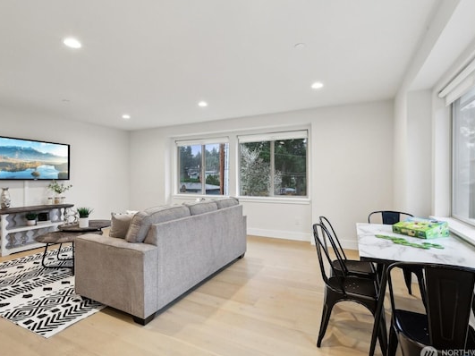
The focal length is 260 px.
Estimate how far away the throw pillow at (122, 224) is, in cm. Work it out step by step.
Endpoints: (121, 213), (121, 238)
Physical size ≈ 24.6 cm
Size in pixels = 238 - 213 = 25 px
Depth = focal length × physical size / size in pixels = 260 × 24.6 / 25 = 255.8 cm
